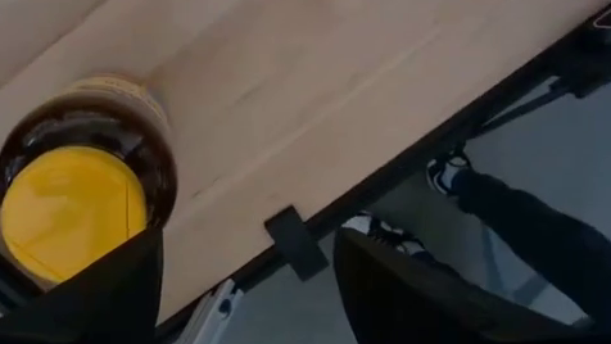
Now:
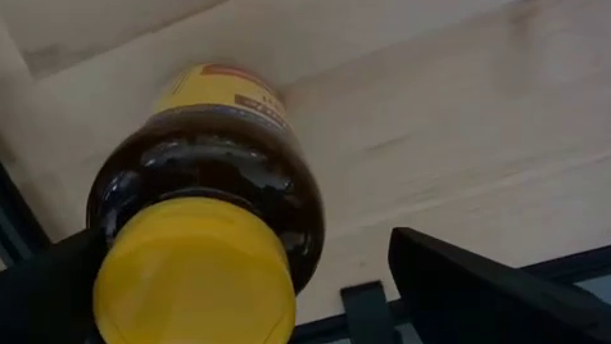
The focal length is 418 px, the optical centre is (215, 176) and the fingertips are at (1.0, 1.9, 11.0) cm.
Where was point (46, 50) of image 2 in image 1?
out of view
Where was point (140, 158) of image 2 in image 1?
[22, 142]
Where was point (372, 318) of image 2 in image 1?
[297, 240]
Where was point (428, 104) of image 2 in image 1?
[269, 51]
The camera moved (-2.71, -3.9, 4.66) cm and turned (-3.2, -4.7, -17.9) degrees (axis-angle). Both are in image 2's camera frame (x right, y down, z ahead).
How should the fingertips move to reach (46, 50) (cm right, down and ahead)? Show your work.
Match in image 1: out of view, so can't triangulate
Depth by eye ≈ 20.7 cm
Right of the camera = (x - centre x) * depth / focal length = (46 - 215) * 20.7 / 418 = -8.4 cm
Down from the camera = (y - centre y) * depth / focal length = (50 - 176) * 20.7 / 418 = -6.2 cm
Offset = (right, down, depth) - fingertips = (-8.4, -6.2, 20.7) - (1.0, 1.9, 11.0) = (-9.4, -8.1, 9.7) cm
Is that point where the fingertips would close? no
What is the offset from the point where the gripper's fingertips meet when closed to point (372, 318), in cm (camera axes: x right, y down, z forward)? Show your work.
Match in image 1: (297, 240)
Lens distortion: small
Corrected for the turn = (297, 240) rotated by (3.2, 4.7, 17.9) degrees = (311, 245)
Shift in y = 245 - 318 = -73 px
Pixels from centre = 245 - 176 = 69 px
Depth = (focal length * move down - pixels from centre * move ahead) / shift = (418 * (-3.9) - 69 * 4.66) / (-73) = (-1630.2 - 321.54) / (-73) = -1951.74 / (-73) = 26.7 cm
Right of the camera = (x - centre x) * depth / focal length = (372 - 215) * 26.7 / 418 = 10.0 cm
Down from the camera = (y - centre y) * depth / focal length = (318 - 176) * 26.7 / 418 = 9.1 cm
Offset = (right, down, depth) - fingertips = (10.0, 9.1, 26.7) - (1.0, 1.9, 11.0) = (9.0, 7.2, 15.7) cm
Is that point where the fingertips would close? no
